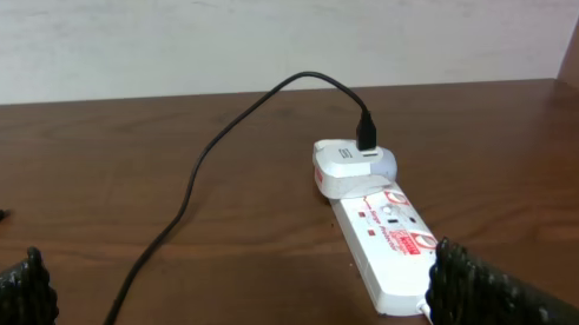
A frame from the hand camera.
In this picture, how far from the camera is the socket?
Answer:
299 millimeters
Set the gripper width for the socket: how wide is it?
Answer:
64 millimeters
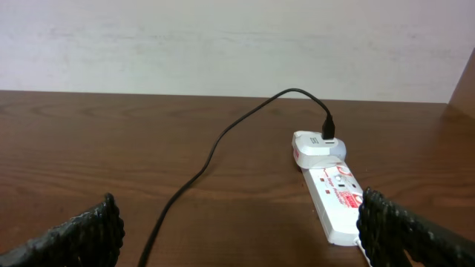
In this picture, how far from the camera is the socket?
Answer:
300 millimeters
